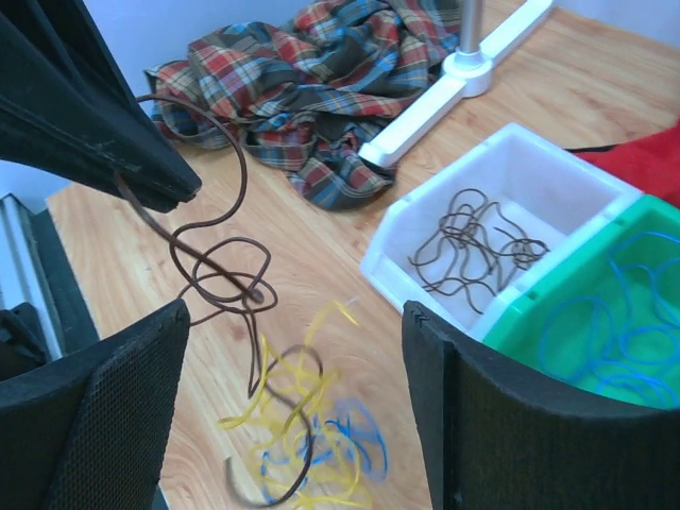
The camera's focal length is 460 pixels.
**Question:** The point at (147, 360) further away than the point at (583, 274)? (Y/N)
**Answer:** N

**Question:** From the camera, how far is the point at (164, 445) (mm)?
**Answer:** 123 mm

**Question:** Does the point at (119, 278) lie farther from the camera than the point at (79, 38)? (Y/N)
**Answer:** Y

**Question:** Calculate the distance from the point at (244, 57) to the point at (583, 274). Use mm.
**Answer:** 407 mm

